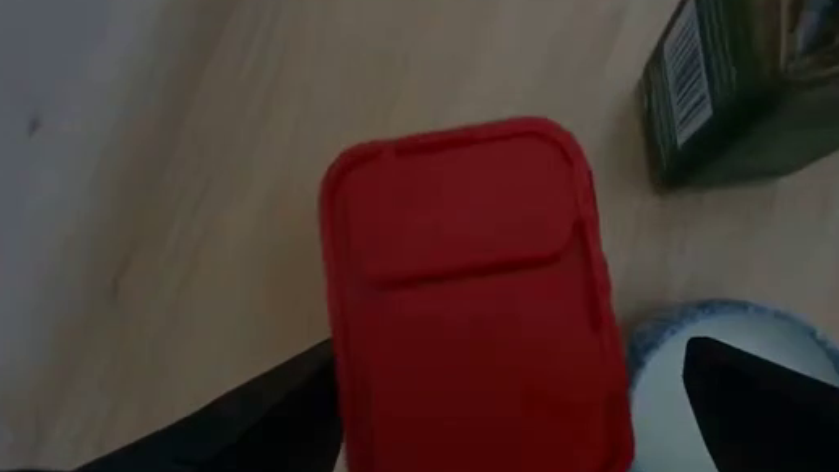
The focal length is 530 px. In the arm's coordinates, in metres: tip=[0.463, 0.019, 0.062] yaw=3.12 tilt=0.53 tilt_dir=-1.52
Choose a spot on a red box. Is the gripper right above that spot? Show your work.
Red box: pixel (470, 308)
Where the gripper would land: (522, 363)
Gap right in the image: about -0.009 m
Gap up in the image: about 0.009 m
Image right, in the arm's axes = (cos(yaw), sin(yaw)) = (cos(3.12), sin(3.12)) = (-1.000, 0.022)
Image up, in the arm's axes = (-sin(yaw), cos(yaw)) = (-0.022, -1.000)
Move = gap right * image right + gap up * image up = -0.009 * (-1.000, 0.022) + 0.009 * (-0.022, -1.000) = (0.009, -0.009) m
Goal = tip + move = (0.463, 0.019) + (0.009, -0.009) = (0.472, 0.010) m
Length of the move = sqrt(0.009^2 + (-0.009)^2) = 0.013 m
Lined up (within 0.02 m)? 0.013 < 0.02, so yes
